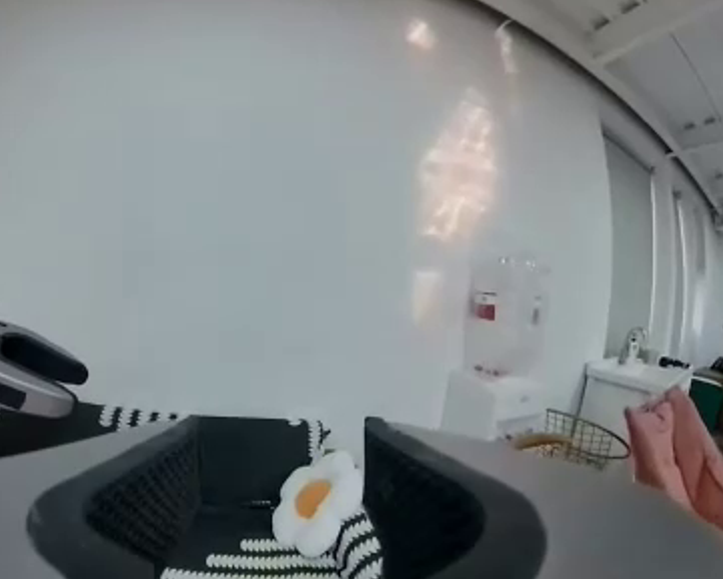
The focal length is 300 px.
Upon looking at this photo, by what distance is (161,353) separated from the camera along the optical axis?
833 mm

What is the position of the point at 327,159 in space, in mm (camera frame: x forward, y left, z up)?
(1016, 107, 461)

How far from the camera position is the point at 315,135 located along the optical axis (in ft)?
3.262

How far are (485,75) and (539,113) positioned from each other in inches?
15.39

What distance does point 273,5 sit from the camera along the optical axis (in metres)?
0.902

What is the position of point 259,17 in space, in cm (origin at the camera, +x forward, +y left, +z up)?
(88.5, 33.7, 108.1)

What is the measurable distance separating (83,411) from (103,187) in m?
0.769

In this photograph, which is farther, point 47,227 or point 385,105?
point 385,105

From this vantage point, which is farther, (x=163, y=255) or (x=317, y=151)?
(x=317, y=151)

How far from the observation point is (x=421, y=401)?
1.214 meters

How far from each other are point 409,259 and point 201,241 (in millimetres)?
750

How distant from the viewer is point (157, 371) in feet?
2.719

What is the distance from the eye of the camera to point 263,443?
90.8cm

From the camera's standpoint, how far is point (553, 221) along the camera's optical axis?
1480mm

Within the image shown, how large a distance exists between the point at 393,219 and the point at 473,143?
0.558 m

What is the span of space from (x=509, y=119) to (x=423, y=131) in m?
0.554

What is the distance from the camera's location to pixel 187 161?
2.724 feet

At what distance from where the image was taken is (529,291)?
1084 millimetres

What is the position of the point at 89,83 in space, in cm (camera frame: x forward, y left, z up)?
(65.8, 93.7, 76.4)

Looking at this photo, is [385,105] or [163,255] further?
[385,105]

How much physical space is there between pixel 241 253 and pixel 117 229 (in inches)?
16.98
